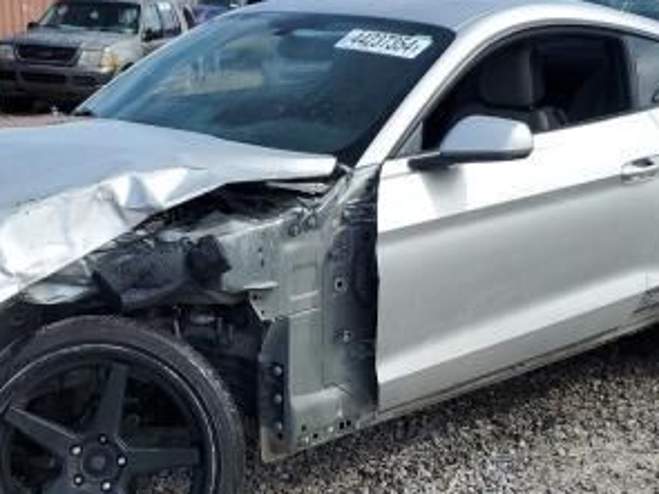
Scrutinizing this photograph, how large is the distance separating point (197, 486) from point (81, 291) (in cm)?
61

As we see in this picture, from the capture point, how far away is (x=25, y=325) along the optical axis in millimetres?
3059

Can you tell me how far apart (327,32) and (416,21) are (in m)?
0.33

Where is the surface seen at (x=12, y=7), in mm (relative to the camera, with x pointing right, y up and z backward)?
(-5842, 4396, -21535)

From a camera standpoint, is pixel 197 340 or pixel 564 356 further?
pixel 564 356

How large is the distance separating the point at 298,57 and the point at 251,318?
4.10 feet

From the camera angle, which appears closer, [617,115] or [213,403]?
[213,403]

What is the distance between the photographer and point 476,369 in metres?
3.90

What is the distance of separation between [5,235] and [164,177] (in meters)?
0.49

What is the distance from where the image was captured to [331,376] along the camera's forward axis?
3442 millimetres

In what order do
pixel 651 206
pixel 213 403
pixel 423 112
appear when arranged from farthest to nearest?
pixel 651 206 → pixel 423 112 → pixel 213 403

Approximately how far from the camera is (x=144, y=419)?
10.7 ft

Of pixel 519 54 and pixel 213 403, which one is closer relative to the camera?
pixel 213 403

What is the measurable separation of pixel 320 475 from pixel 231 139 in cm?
117

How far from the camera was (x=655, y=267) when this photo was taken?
452 cm

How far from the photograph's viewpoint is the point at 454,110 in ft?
13.2

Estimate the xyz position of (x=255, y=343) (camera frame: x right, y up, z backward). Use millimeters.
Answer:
(-210, -273, -3316)

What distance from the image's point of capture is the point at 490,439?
4280 mm

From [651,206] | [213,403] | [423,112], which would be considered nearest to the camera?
[213,403]

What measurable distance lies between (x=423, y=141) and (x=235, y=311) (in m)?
0.89

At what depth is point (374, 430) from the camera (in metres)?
4.33

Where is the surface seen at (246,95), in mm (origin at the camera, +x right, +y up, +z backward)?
(-289, 526, -4094)

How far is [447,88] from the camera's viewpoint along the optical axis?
3854 mm
